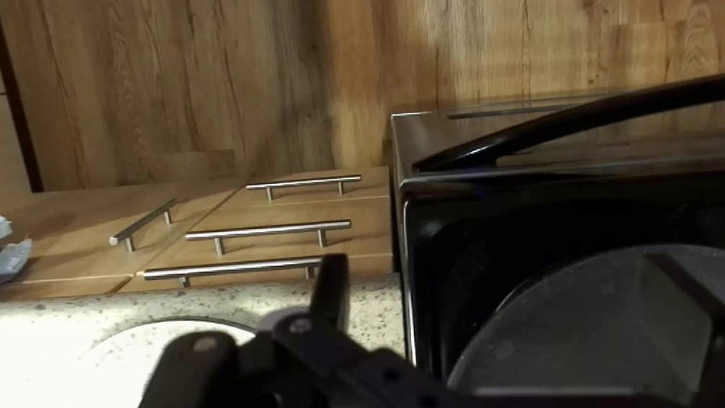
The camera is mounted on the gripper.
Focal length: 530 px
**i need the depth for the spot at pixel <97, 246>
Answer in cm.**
Maybe 75.4 cm.

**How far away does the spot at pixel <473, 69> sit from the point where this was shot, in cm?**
119.0 cm or so.

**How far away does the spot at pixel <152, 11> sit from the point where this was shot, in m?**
1.210 m from the camera.

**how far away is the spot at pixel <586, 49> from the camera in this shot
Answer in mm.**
Roughly 1172 mm.

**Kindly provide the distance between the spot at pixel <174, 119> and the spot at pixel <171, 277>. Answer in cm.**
Roughly 79.5 cm.

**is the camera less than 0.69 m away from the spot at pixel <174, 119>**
Nope

